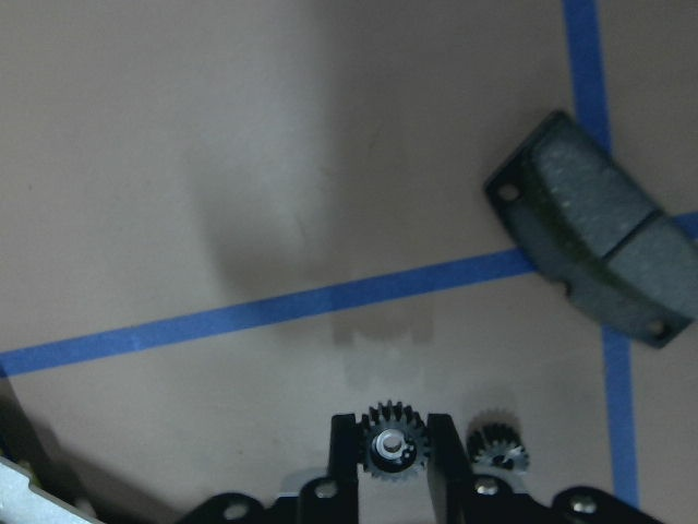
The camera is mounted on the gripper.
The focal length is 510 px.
Compute the depth of point 543,18 in camera coordinates. Measure in cm. Round it.

15 centimetres

Tell me the distance between the camera and point 349,204. Measure in cm. Round it.

17 centimetres

Depth-wise, which is further back, point 525,502 or point 549,217?

point 549,217

Estimate depth: point 248,188. Measure in cm. Round it.

17 centimetres

